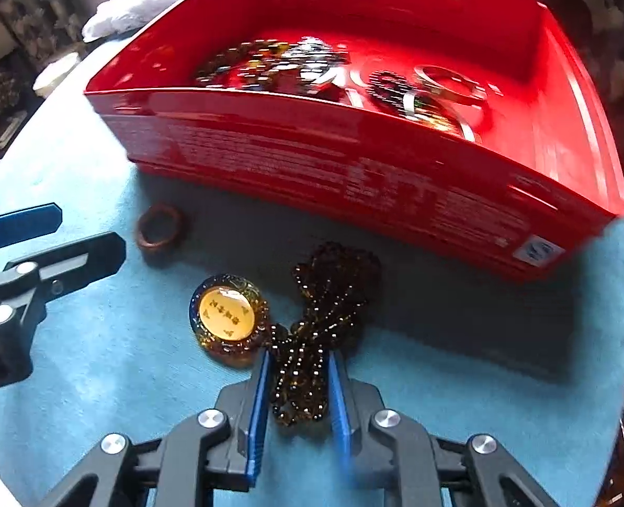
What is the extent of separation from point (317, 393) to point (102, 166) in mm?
200

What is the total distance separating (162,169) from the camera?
161mm

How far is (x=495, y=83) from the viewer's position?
0.624 ft

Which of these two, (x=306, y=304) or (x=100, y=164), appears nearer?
(x=306, y=304)

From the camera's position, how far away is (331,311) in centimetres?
12.4

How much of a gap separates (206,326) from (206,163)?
74mm

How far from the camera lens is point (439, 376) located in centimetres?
11.7

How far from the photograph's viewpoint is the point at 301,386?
0.367 ft

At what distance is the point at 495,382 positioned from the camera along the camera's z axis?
113mm

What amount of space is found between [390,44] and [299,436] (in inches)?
10.58

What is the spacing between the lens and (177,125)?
121mm

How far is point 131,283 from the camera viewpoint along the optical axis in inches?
5.69

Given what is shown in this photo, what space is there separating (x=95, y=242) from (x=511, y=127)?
238 millimetres

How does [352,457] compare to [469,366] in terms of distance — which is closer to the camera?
[352,457]

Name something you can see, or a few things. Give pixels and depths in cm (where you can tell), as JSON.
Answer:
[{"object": "red tin", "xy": [350, 184], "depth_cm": 12.0}, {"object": "blue cloth", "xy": [99, 357], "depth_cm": 12.9}, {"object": "wooden ring", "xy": [160, 233]}]

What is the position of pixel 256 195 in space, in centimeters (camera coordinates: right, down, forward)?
(-2.7, -2.9, 15.4)

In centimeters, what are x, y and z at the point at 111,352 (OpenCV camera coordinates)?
(-9.9, 4.7, 13.0)

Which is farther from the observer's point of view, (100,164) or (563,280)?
(100,164)
